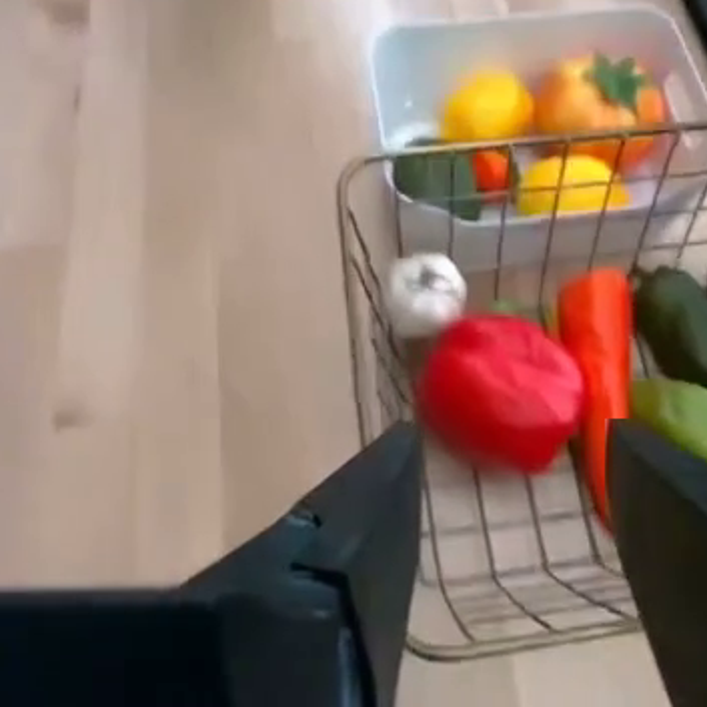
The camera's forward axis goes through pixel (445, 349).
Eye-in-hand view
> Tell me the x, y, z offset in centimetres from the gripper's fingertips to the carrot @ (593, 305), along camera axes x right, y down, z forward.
7.3, -4.2, 24.7
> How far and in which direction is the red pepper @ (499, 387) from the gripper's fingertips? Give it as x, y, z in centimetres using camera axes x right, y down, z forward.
1.7, 0.1, 20.2
